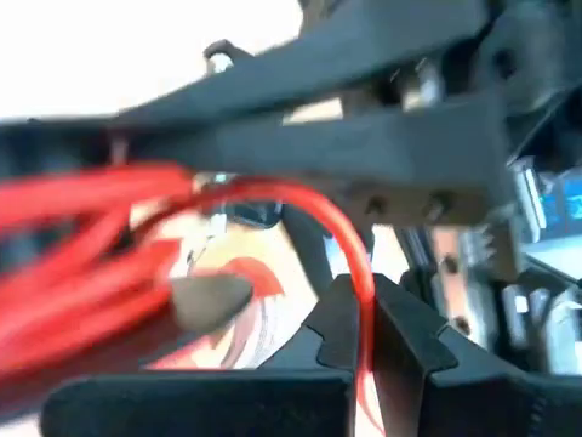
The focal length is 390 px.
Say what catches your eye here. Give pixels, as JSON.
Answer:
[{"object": "coil", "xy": [46, 248]}, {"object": "red cord", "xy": [357, 285]}]

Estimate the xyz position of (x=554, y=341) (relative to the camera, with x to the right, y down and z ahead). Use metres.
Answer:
(0.072, 0.034, 0.101)

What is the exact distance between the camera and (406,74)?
9.9 cm

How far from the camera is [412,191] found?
0.096 meters

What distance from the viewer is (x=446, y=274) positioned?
0.120m

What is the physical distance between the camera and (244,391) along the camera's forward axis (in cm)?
3.5

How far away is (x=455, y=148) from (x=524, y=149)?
3.1 cm

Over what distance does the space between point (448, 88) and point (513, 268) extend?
55 mm

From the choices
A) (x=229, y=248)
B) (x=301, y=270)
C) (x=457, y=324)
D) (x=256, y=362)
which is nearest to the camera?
(x=457, y=324)

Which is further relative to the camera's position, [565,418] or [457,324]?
[457,324]

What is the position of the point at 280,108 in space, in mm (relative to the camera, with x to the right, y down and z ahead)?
(-2, -23, 83)

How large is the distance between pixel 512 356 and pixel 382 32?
101mm

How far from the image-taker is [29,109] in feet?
0.680

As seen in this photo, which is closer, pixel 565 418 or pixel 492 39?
pixel 565 418

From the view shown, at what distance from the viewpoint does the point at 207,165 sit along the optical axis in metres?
0.077

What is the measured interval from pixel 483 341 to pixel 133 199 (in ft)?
0.343

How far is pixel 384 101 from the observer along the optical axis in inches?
4.17

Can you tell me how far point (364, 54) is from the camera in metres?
0.085
